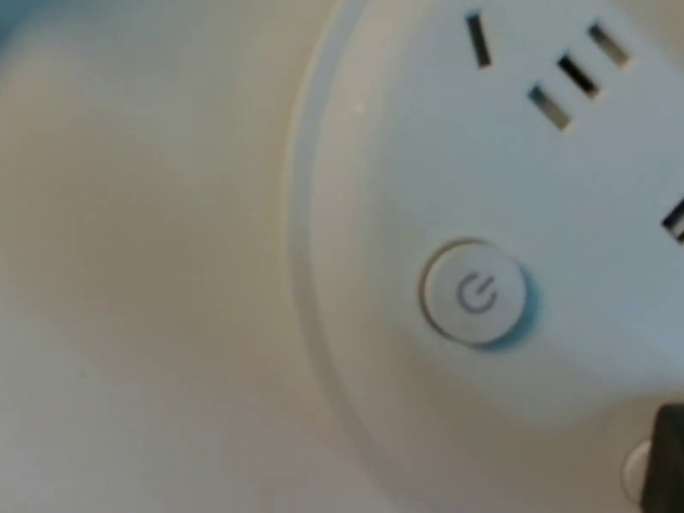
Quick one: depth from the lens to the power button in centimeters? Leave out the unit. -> 11
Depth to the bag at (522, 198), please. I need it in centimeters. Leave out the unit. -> Not visible
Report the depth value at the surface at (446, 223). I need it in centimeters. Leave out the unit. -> 11
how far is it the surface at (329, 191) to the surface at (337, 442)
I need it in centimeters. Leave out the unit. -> 5
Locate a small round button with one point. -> (632, 472)
